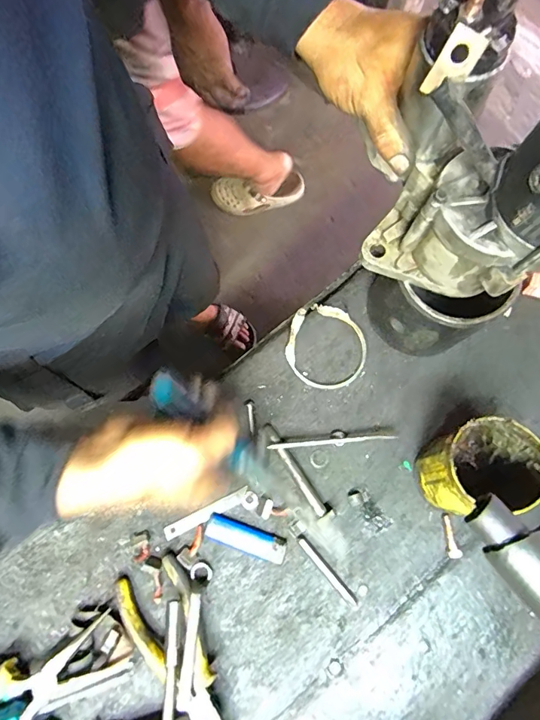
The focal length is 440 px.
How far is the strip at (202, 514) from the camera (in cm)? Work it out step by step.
Edges: (165, 536), (251, 491)
True size: about 9.9 cm
Size in the image = sqrt((251 - 165)^2 + (536 - 491)^2) = 97 px
Distance = focal length * true size / size in the image = 440 * 9.9 / 97 = 44.9 cm
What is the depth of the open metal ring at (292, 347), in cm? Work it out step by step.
Edges: (324, 304), (324, 390)
True size: about 9.2 cm
Size in the image = 390 - 304 = 86 px
Distance = focal length * true size / size in the image = 440 * 9.2 / 86 = 47.1 cm
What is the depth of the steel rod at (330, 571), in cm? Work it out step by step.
Edges: (298, 535), (356, 606)
True size: about 8.9 cm
Size in the image = sqrt((356 - 298)^2 + (606 - 535)^2) = 92 px
Distance = focal length * true size / size in the image = 440 * 8.9 / 92 = 42.6 cm
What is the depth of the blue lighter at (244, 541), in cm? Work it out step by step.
Edges: (205, 524), (285, 554)
True size: about 8.5 cm
Size in the image = sqrt((285 - 205)^2 + (554 - 524)^2) = 85 px
Distance = focal length * true size / size in the image = 440 * 8.5 / 85 = 44.0 cm
